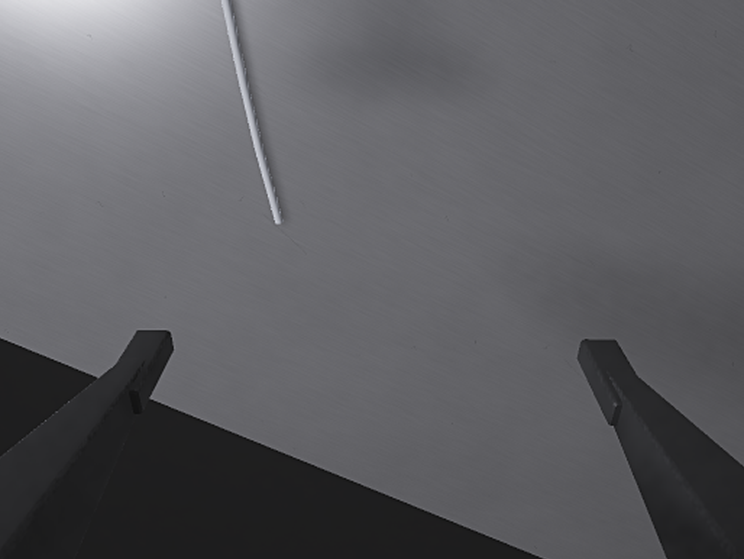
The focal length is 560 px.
gripper to the spot at pixel (16,203): go left or go right? Answer in a sentence.

Horizontally, the spot at pixel (16,203) is offset from the gripper to the left.

gripper to the spot at pixel (191,291): go left or go right? Answer in a sentence.

Horizontally, the spot at pixel (191,291) is offset from the gripper to the left.

gripper to the spot at pixel (64,26): go left or go right? Answer in a sentence.

Horizontally, the spot at pixel (64,26) is offset from the gripper to the left.

How should the TCP move vertically in its camera image, up or down, to point straight at the spot at pixel (64,26)? Answer in a sentence.

For pointing at the spot at pixel (64,26), the required shift in the wrist image is up.

For this image, determine the depth of the spot at pixel (64,26). [millimeters] Answer in a sentence.

From the viewpoint of this photo, the spot at pixel (64,26) is 264 mm away.

By how much should the gripper move forward to bring its tips level with the spot at pixel (191,291) in millimeters? Answer in a sentence.

In the pointing direction, the distance still to close between the jaws and the spot at pixel (191,291) is 155 mm.

